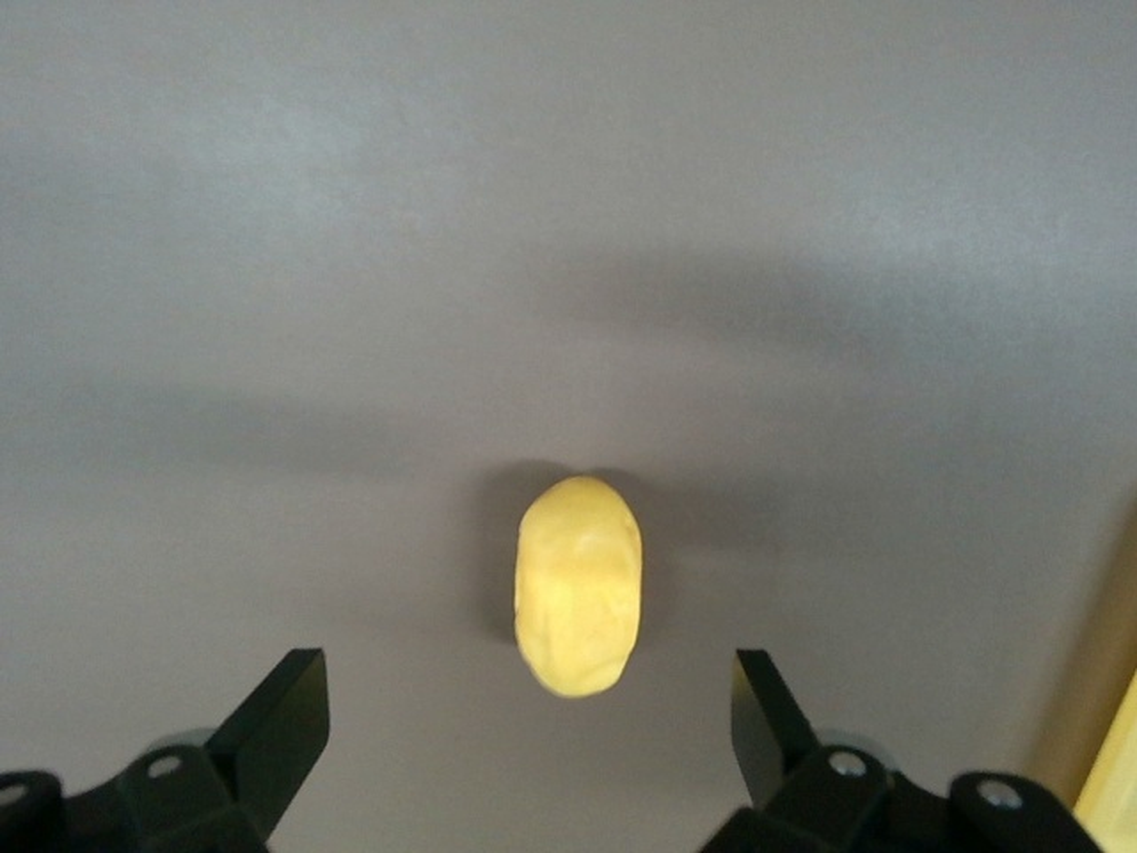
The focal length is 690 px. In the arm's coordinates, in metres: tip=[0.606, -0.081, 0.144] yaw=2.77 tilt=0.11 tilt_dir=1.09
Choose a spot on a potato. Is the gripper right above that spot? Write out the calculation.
Potato: at (578, 541)
Spot straight below the gripper: (549, 552)
Gap right in the picture: about 0.011 m
Gap up in the picture: about 0.003 m
Picture right, in the arm's axes = (cos(yaw), sin(yaw)) = (cos(2.77), sin(2.77)) = (-0.932, 0.363)
Picture up, in the arm's axes = (-sin(yaw), cos(yaw)) = (-0.363, -0.932)
Move = gap right * picture right + gap up * picture up = 0.011 * (-0.932, 0.363) + 0.003 * (-0.363, -0.932) = (-0.011, 0.001) m
Target = tip + move = (0.606, -0.081) + (-0.011, 0.001) = (0.595, -0.080) m
Distance to move = sqrt((-0.011)^2 + 0.001^2) = 0.011 m
Lined up (within 0.02 m)? 0.011 < 0.02, so yes
